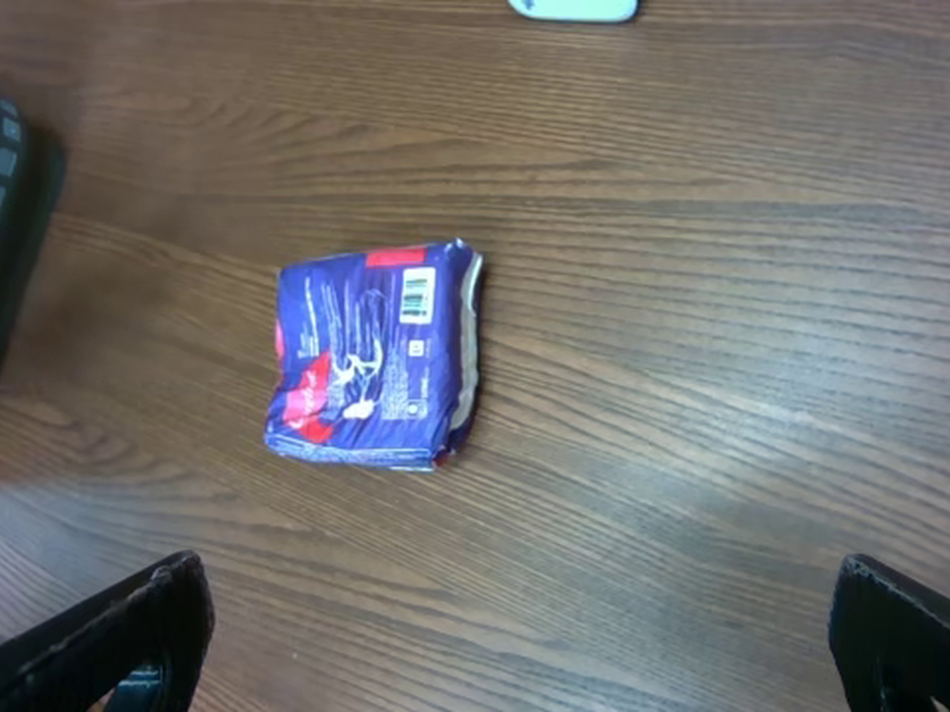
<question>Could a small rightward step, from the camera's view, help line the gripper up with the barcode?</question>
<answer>No</answer>
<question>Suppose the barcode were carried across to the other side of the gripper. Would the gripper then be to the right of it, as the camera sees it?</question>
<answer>No</answer>
